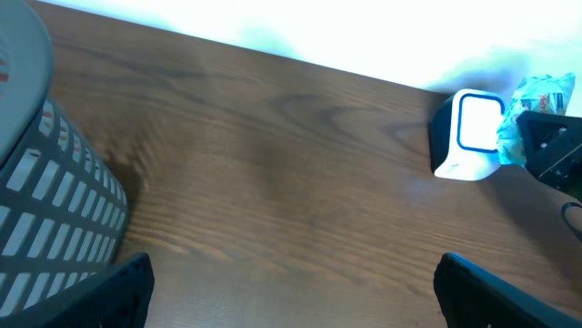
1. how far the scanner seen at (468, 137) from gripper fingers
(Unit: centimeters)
about 42.9 cm
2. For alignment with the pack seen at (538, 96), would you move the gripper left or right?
right
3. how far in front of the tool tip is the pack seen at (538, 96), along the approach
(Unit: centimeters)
about 26.5 cm
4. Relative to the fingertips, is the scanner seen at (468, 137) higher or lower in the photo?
higher
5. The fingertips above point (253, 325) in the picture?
yes
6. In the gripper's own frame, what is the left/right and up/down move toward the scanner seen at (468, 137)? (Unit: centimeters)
25.7 cm right, 8.1 cm down
